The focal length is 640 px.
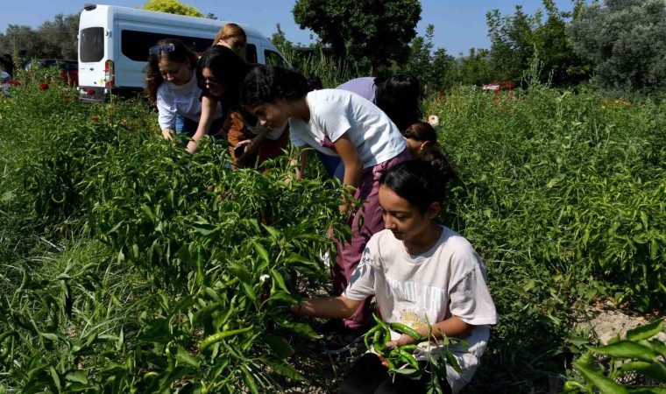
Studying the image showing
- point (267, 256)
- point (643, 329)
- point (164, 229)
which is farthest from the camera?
point (164, 229)

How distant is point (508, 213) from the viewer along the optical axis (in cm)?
333

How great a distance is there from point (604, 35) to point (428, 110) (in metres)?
7.96

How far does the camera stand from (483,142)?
4.57 m

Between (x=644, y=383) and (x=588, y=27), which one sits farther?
(x=588, y=27)

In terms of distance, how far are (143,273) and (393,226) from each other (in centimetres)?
105

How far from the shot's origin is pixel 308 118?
2684mm

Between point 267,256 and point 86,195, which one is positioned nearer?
point 267,256

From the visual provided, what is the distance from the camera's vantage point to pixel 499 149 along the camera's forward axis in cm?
452

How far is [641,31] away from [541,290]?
11.7 m

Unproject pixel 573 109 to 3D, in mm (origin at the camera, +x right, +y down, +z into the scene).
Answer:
(2000, -732, 5336)

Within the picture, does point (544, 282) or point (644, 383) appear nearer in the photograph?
point (644, 383)

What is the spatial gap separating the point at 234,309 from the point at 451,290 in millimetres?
784

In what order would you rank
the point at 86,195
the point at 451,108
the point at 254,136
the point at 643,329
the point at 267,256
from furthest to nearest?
1. the point at 451,108
2. the point at 254,136
3. the point at 86,195
4. the point at 267,256
5. the point at 643,329

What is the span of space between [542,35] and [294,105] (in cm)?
1363

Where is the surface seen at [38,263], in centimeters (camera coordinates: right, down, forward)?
(-153, 34, 334)

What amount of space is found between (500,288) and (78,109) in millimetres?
3726

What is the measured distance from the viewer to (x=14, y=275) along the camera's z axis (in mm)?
3082

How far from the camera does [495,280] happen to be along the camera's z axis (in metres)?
3.01

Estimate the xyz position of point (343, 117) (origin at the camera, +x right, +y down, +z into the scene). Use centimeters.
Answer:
(4, -32, 256)

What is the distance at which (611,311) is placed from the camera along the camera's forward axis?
10.2 feet

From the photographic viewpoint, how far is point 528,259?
9.89 ft

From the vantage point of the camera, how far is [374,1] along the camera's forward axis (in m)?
19.8
